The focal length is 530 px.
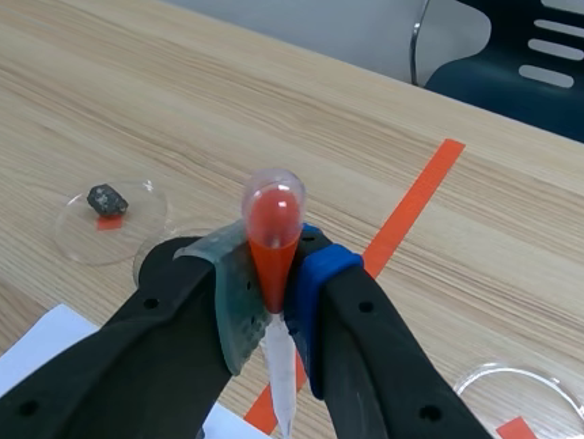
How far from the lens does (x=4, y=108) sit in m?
0.555

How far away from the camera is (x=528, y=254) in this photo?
0.409 m

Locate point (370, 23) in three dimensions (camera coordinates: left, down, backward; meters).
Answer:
(-0.171, -0.427, -1.158)

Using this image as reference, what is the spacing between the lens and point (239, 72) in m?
0.585

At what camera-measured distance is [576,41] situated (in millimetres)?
980

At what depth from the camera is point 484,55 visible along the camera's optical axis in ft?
3.595

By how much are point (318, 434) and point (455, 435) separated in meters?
0.284

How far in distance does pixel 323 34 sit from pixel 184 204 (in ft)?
2.788

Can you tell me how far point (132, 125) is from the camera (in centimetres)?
52.9

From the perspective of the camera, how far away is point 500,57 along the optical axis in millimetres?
1081

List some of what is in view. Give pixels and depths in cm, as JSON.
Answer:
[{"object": "dropper", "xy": [273, 218], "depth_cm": 10.1}]

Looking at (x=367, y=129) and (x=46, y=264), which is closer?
(x=46, y=264)

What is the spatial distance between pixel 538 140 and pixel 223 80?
1.076 ft

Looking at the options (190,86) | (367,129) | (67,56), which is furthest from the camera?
(67,56)

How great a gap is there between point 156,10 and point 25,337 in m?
0.461

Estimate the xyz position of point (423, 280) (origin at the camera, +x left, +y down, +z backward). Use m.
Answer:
(-0.099, 0.046, -0.397)

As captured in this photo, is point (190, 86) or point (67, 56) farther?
point (67, 56)

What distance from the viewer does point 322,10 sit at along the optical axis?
114.9cm
